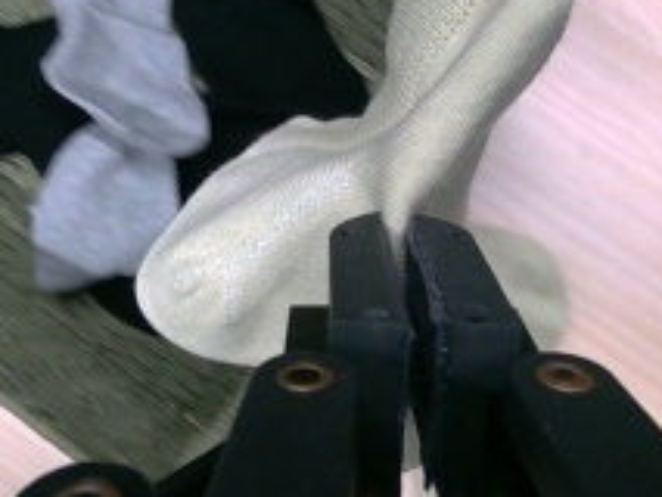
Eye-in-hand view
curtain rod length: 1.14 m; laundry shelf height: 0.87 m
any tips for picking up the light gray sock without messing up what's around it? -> pinch it gently by the fabric and lift it slowly so it doesn't drag the dark cloth along.
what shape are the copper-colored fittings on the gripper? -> round, like small rings
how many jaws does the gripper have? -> it has two jaws.
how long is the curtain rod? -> the curtain rod is 1.14 m long.
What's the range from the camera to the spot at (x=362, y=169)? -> The distance from the camera to the spot at (x=362, y=169) comes out to 136 millimetres.
